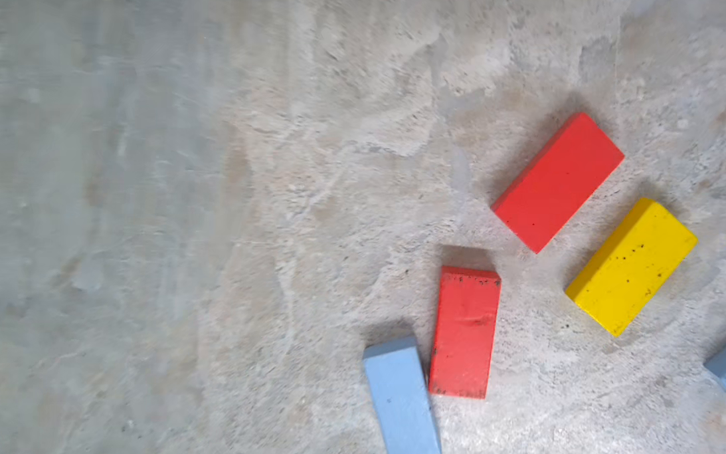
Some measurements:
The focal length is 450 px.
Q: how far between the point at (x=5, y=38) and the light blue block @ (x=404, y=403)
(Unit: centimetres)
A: 24.8 cm
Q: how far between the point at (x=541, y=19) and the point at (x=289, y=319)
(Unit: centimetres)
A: 18.4 cm
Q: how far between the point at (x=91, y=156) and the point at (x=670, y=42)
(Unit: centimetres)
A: 27.9 cm
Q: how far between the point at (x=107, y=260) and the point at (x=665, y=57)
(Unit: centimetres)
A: 28.7 cm
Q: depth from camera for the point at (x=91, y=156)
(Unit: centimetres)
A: 23.7 cm
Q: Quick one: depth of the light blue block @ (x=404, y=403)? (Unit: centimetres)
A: 22.1 cm
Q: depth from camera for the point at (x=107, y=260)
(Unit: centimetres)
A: 24.6 cm
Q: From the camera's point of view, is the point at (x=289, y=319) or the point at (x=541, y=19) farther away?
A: the point at (x=289, y=319)
